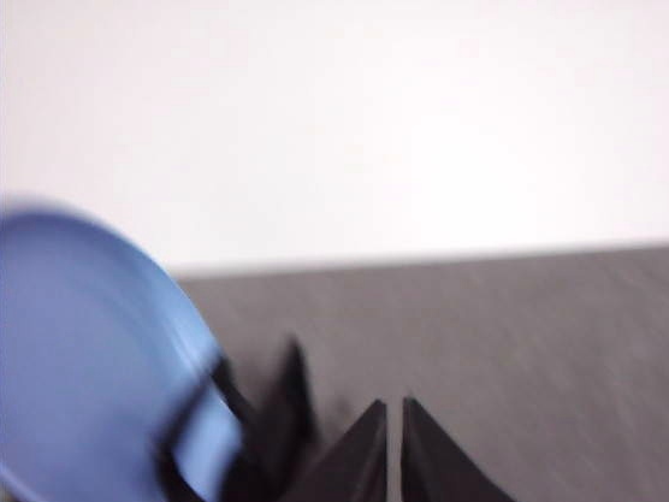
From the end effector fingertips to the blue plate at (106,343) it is 29.7 cm.
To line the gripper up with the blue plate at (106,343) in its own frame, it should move 18.6 cm left and 9.0 cm down.
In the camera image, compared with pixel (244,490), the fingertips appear higher.
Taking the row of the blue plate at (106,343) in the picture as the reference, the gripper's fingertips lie below it.
